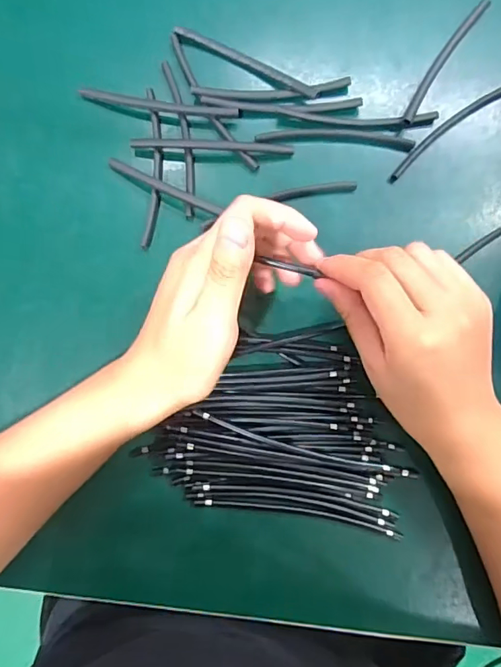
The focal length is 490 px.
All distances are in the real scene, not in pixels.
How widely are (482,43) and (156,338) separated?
1.078 feet

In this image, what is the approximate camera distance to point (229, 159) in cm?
34.8

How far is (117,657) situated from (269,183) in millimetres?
298

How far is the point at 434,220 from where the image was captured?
1.162 ft

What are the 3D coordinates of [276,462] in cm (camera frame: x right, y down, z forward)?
(1.7, 8.6, 32.4)

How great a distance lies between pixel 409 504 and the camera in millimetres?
333

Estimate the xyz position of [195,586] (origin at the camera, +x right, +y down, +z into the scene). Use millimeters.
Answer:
(-37, 171, 330)

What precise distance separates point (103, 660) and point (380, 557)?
0.617 feet

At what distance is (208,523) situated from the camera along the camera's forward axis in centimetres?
32.9

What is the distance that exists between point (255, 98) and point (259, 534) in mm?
306

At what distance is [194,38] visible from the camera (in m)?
0.353

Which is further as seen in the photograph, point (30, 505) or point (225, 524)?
point (225, 524)

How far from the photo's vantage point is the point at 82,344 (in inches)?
13.47

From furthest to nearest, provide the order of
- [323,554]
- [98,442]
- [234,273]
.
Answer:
[323,554] → [98,442] → [234,273]

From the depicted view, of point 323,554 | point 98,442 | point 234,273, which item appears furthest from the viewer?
point 323,554

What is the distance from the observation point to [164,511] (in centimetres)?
32.9

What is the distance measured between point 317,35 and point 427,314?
0.798ft

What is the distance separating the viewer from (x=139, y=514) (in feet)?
1.081

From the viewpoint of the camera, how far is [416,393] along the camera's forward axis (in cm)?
27.1

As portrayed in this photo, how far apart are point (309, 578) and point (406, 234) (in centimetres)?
24.8

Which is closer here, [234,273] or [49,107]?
[234,273]

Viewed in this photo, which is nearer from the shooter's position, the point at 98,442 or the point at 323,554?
the point at 98,442

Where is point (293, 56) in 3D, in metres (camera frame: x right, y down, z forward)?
(0.032, -0.205, 0.360)
